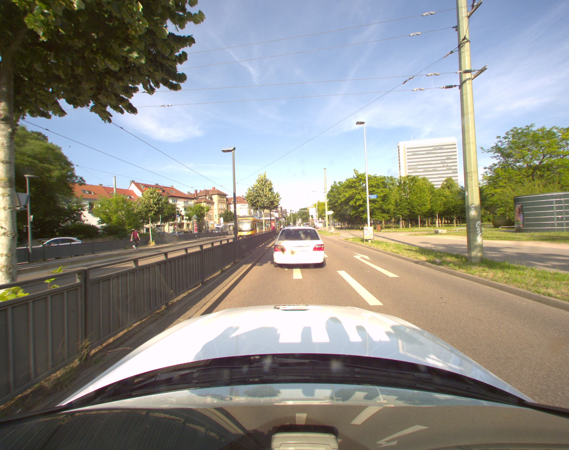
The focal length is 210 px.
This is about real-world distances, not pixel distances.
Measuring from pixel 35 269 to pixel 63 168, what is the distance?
16411 millimetres

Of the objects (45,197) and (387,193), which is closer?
(45,197)

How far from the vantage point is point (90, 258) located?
11.8m

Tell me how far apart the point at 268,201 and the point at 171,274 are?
52.0ft

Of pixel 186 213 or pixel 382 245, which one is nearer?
pixel 382 245

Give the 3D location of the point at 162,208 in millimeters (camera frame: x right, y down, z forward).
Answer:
(-12702, -1479, 21468)

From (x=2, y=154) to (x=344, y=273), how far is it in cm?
674

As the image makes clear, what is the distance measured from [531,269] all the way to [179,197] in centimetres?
8114

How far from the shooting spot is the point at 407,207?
38388 mm

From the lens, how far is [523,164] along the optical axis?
80.8ft

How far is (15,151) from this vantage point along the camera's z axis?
2.16 meters

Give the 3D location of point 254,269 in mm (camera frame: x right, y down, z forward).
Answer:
(-1187, 1553, 7417)

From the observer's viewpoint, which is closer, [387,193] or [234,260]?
[234,260]

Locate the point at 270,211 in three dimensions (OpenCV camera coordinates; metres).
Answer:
(-1.96, -1.32, 23.22)

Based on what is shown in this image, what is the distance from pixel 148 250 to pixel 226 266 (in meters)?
12.7

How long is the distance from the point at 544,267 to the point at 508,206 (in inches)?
980

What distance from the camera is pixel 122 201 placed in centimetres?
3371

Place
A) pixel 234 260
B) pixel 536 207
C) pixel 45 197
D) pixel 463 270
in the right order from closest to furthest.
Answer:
pixel 463 270 → pixel 234 260 → pixel 536 207 → pixel 45 197

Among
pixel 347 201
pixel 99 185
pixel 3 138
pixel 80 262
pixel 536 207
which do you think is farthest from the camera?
pixel 99 185

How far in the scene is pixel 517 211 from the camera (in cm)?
1567

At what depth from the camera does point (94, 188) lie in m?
55.1

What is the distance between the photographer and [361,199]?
3521 cm

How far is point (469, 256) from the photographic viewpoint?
7178mm
